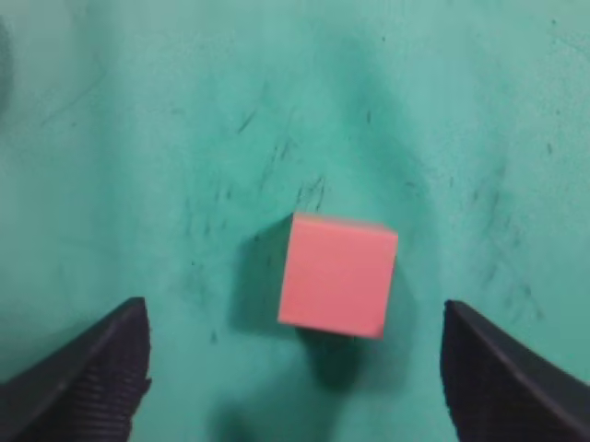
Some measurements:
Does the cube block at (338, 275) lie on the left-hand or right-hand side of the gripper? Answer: right
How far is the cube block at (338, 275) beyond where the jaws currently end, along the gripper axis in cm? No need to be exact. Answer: 1
